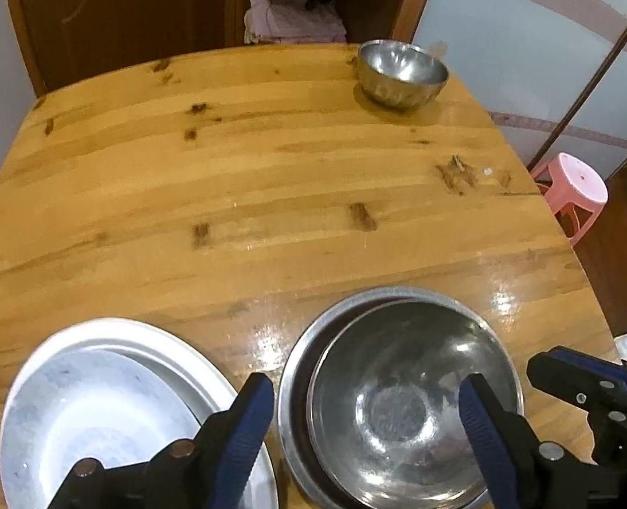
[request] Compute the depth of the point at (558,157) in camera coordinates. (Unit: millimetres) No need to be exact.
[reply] 1020 millimeters
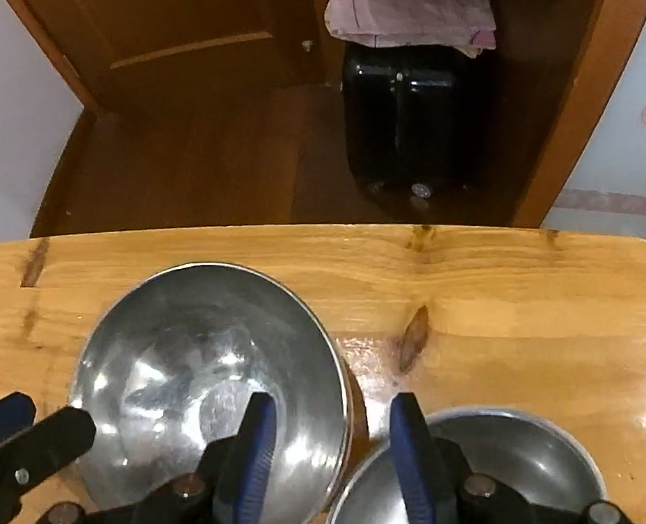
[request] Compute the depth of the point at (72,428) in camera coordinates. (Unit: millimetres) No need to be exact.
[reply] 128 millimeters
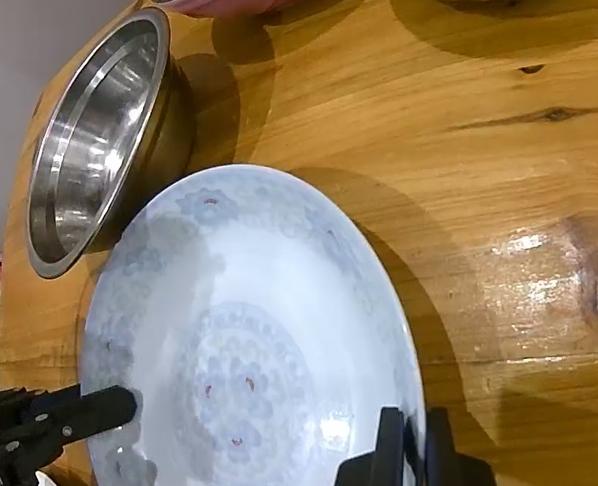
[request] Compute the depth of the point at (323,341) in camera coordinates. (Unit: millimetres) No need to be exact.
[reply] 146 millimeters
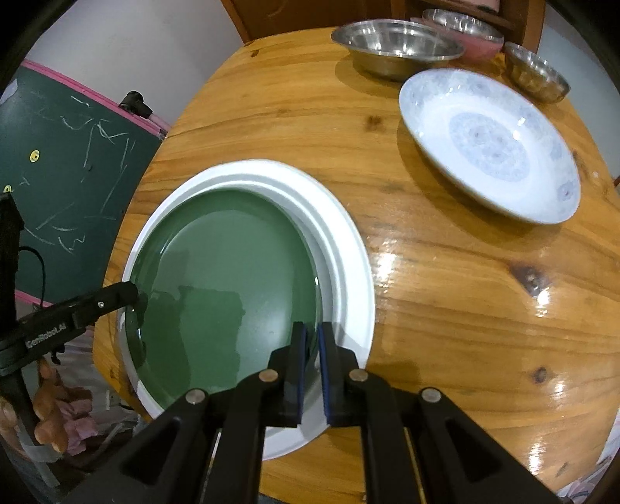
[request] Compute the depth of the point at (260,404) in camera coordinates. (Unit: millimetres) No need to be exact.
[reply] 64 millimeters
